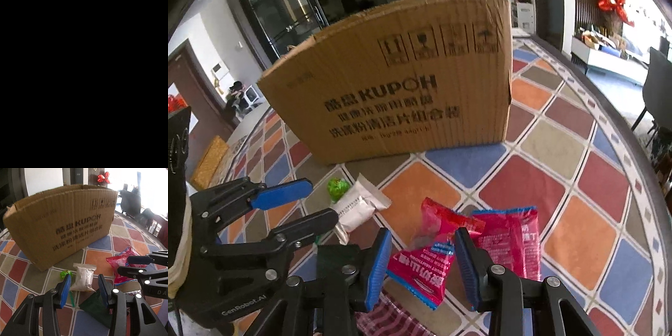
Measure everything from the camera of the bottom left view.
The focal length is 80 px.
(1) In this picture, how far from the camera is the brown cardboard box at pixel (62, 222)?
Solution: Estimated at 11.8 centimeters.
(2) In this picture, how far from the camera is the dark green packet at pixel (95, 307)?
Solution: Estimated at 11.9 centimeters.
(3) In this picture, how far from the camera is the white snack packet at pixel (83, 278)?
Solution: Estimated at 13.7 centimeters.
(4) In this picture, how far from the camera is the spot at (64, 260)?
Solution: Estimated at 19.4 centimeters.
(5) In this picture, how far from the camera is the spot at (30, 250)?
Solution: Estimated at 10.9 centimeters.
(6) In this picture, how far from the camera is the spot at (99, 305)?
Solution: Estimated at 12.2 centimeters.
